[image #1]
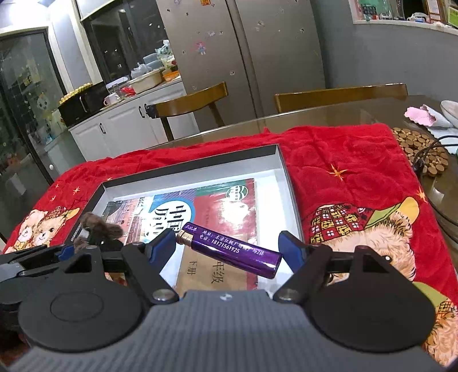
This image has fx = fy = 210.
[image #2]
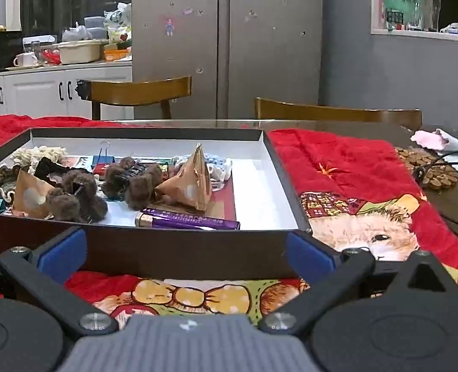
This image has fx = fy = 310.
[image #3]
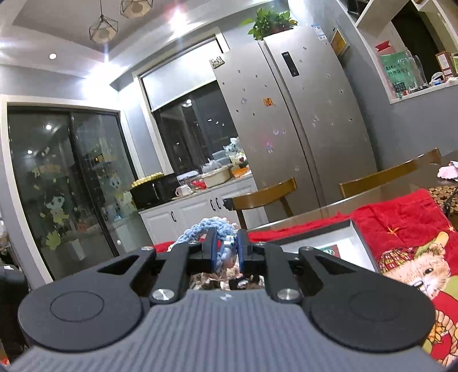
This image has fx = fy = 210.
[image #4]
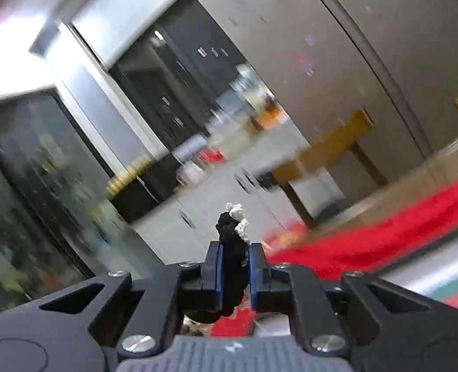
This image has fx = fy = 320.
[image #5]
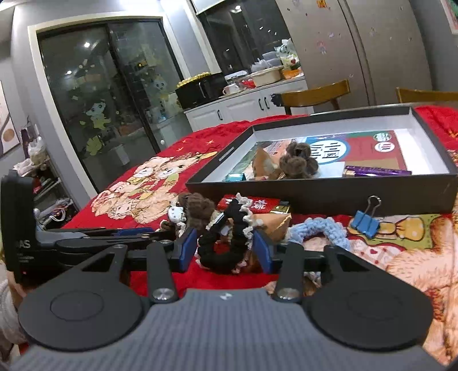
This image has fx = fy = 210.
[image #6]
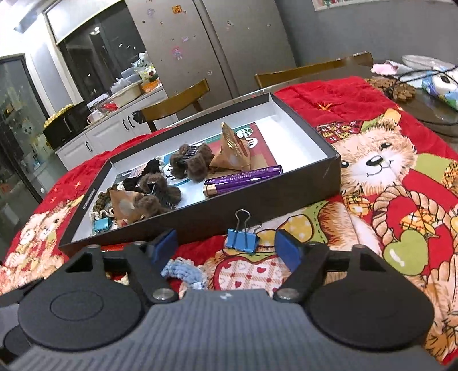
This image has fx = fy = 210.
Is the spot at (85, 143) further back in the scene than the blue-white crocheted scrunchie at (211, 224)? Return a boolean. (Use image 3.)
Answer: True
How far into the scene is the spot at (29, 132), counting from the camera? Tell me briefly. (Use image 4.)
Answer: Around 2053 mm.
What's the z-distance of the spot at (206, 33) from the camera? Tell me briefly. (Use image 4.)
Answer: Close to 2102 mm.
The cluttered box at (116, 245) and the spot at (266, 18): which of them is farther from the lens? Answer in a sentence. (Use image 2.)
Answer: The spot at (266, 18) is further.
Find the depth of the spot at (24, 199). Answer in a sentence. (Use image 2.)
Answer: The depth is 230 mm.
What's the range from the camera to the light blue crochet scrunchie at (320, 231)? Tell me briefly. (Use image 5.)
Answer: 167 mm, roughly.
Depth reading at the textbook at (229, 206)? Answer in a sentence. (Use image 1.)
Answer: That's 272 mm.
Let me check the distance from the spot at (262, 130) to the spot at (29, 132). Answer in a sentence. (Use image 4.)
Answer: I get 1685 mm.
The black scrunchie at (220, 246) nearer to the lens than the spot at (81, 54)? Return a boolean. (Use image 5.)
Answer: True
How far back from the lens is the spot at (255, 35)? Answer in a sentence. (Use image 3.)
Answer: It's roughly 1542 mm from the lens.
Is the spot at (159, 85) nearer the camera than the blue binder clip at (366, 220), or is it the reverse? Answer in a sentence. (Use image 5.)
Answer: The closer one is the blue binder clip at (366, 220).
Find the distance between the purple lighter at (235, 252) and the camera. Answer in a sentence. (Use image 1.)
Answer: I'd say 130 mm.
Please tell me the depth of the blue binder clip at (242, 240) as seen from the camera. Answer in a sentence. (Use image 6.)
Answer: Its depth is about 168 mm.
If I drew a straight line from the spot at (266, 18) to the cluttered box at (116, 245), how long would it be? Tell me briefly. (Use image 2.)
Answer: roughly 1431 mm
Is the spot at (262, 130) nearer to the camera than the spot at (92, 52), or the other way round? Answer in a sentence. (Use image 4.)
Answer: The closer one is the spot at (262, 130).
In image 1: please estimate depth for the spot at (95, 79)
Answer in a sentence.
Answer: I'd estimate 1842 mm.
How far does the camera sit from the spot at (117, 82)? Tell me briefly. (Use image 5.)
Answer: Roughly 1719 mm.
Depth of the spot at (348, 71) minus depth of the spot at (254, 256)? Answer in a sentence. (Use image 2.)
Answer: The gap is 1141 mm.
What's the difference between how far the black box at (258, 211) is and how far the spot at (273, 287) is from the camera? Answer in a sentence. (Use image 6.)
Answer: The black box at (258, 211) is 42 mm farther back.
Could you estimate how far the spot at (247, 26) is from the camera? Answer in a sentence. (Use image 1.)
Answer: Its depth is about 1042 mm.
